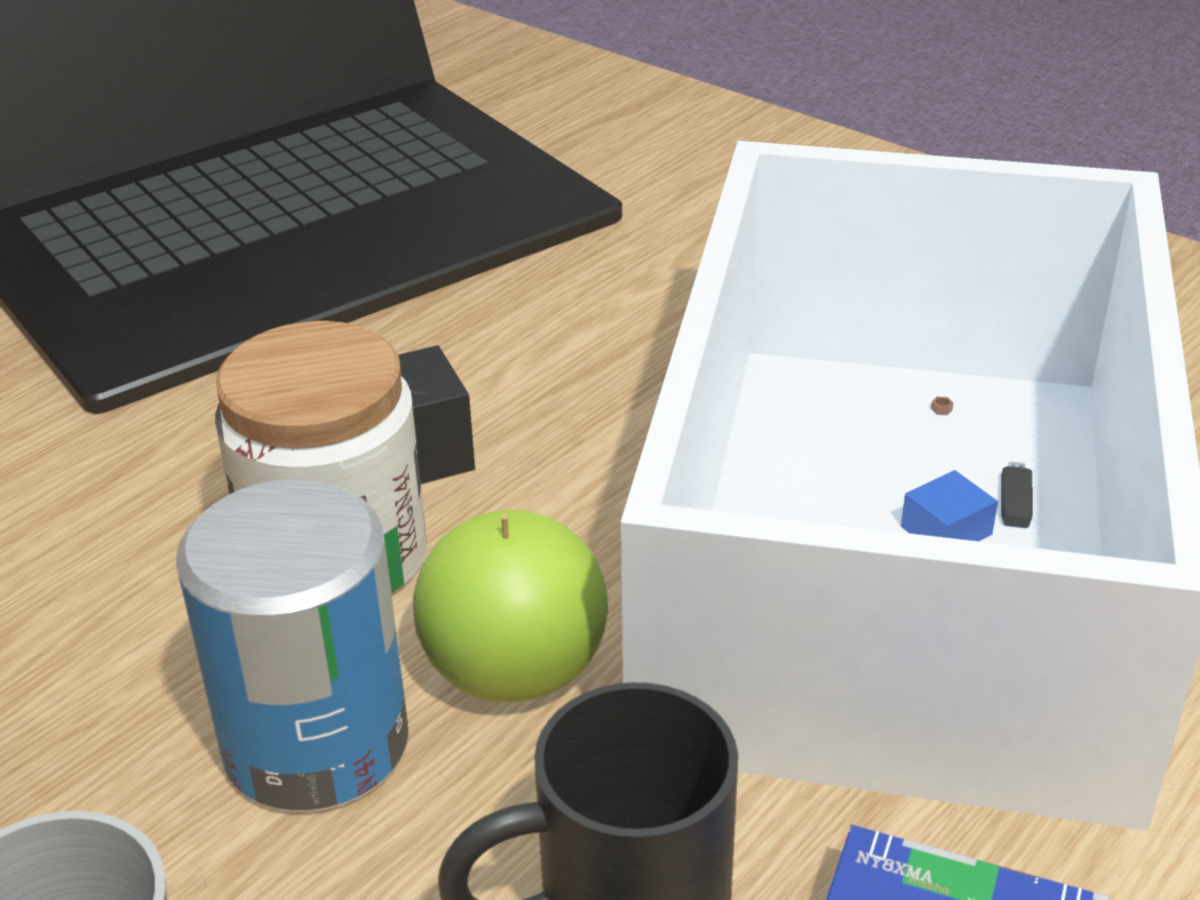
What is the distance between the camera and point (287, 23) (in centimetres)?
106.1

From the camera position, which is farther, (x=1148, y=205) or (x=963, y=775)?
(x=1148, y=205)

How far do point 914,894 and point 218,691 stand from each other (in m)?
0.257

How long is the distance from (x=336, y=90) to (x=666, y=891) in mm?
712

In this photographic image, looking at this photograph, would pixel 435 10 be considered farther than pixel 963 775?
Yes

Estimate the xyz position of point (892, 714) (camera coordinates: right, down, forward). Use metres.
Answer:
(0.108, 0.098, 0.595)

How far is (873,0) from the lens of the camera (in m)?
3.502

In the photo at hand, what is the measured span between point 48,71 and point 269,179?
14.6cm

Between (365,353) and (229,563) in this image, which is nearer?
(229,563)

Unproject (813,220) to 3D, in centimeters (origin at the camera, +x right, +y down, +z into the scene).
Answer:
(10.6, -11.4, 80.4)

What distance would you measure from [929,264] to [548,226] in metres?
0.248

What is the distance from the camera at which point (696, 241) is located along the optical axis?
3.151ft

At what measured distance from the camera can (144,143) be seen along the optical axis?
1.023 meters

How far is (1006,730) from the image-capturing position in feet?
1.931

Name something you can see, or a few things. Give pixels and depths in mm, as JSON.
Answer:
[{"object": "plug", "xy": [1016, 495], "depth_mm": 748}, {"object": "nut", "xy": [942, 405], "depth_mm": 817}]

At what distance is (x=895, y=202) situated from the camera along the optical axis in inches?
31.07

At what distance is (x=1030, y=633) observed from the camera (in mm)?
559

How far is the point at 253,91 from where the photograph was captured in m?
1.055
